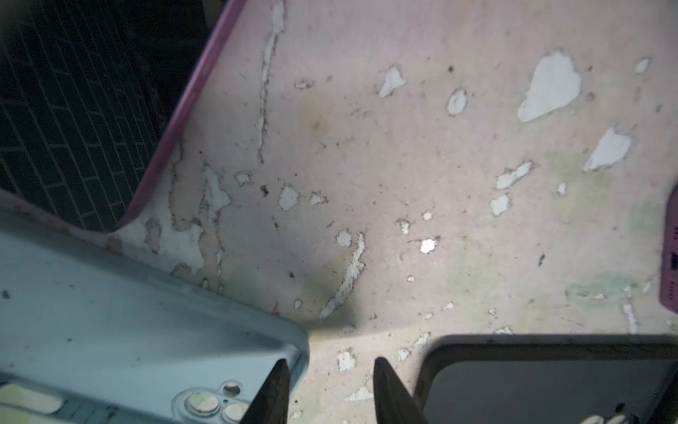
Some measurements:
**Question:** Camera distance of the light blue case at [128, 323] (millimeters)? Number only.
**Answer:** 95

**Question:** Which object has the greater depth, the point at [525, 371] or the point at [249, 210]?
**Answer:** point at [525, 371]

**Question:** The point at [488, 342] is how far from the camera (millimeters)? Number only.
**Answer:** 116

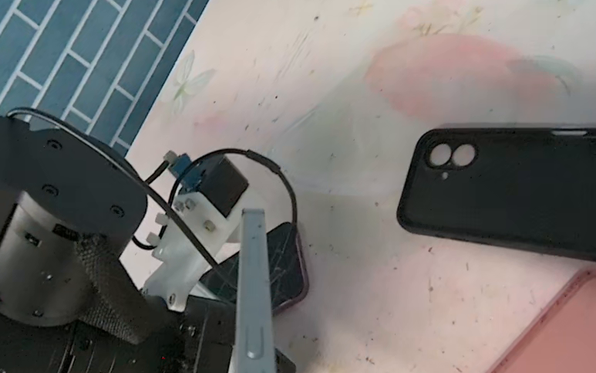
**Question:** Camera distance of the black case at [536, 194] (millimeters)? Number only.
**Answer:** 337

**Question:** Which object has the greater depth, the phone at [287, 269] or the point at [200, 101]?
**Answer:** point at [200, 101]

**Question:** The point at [148, 81] is how far from the camera (millimeters)? Number only.
**Answer:** 801

